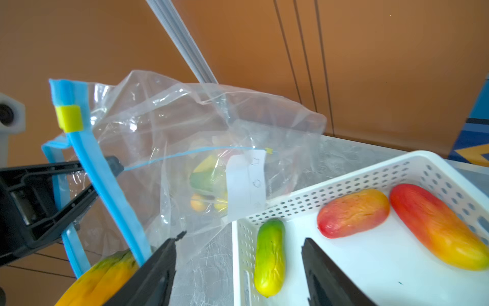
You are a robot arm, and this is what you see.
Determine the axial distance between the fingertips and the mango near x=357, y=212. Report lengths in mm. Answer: The mango near x=357, y=212 is 147 millimetres ahead.
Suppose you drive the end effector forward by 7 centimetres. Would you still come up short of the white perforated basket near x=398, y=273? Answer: Yes.
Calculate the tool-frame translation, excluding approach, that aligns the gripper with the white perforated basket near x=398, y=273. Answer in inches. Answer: The gripper should go 9.2 inches right and 7.0 inches down.
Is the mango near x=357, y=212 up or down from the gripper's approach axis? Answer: For pointing at the mango near x=357, y=212, the required vertical shift in the gripper frame is down.
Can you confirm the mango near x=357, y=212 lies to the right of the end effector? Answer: Yes.
